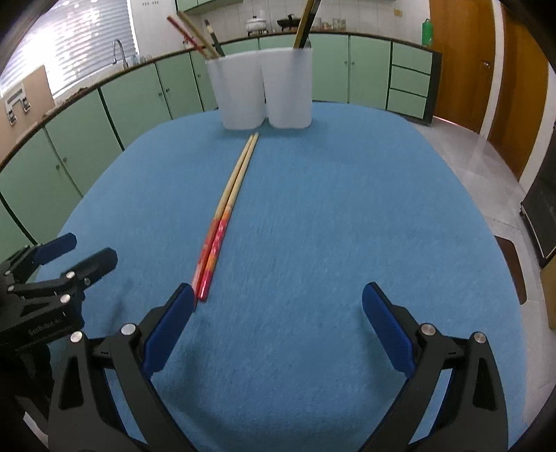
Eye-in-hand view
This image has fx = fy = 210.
Of the white two-cup utensil holder at pixel <265, 92> and the spot at <187, 98>, which sits deeper in the scene?
The spot at <187, 98>.
The blue tablecloth at pixel <330, 208> vs the spot at <271, 76>: is the first one farther from the camera? Write 1 for yes and 0 for no.
0
Work out how far the spot at <205, 73> is from the camera's viewpoint. In cm, please. No need to be exact.
156cm.
How far are the blue tablecloth at pixel <330, 208> and the white two-cup utensil holder at pixel <265, 92> from each other, in cm? No need to be exact.
21cm.
